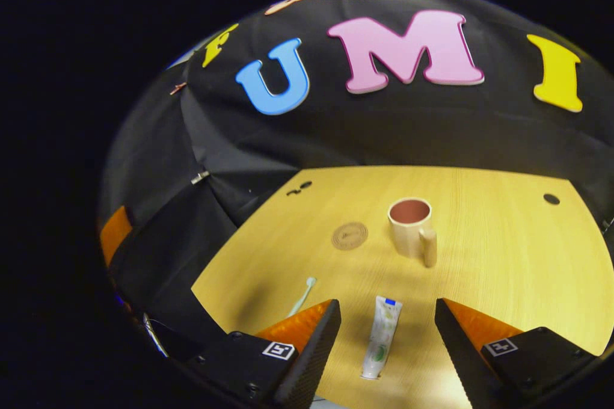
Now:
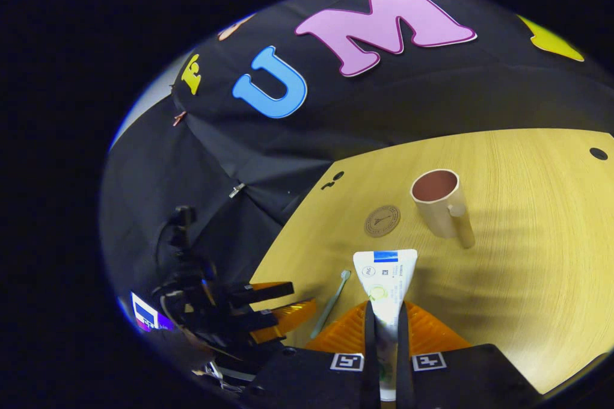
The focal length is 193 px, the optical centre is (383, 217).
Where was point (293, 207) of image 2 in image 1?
[253, 207]
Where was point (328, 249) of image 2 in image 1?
[292, 255]
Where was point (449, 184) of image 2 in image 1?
[423, 212]
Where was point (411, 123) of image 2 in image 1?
[389, 148]
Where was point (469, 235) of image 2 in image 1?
[433, 257]
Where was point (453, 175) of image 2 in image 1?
[426, 205]
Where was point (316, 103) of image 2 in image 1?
[308, 109]
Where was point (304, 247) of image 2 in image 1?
[264, 250]
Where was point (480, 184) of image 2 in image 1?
[442, 214]
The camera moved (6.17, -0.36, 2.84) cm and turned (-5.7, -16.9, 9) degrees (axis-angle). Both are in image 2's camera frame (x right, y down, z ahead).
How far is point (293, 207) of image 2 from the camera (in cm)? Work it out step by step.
Same point in image 1: (253, 207)
Lens distortion: too large to triangulate
Depth ≈ 106.3 cm
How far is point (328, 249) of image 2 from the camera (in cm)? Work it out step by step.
Same point in image 1: (292, 255)
Lens distortion: too large to triangulate
Depth ≈ 46.1 cm
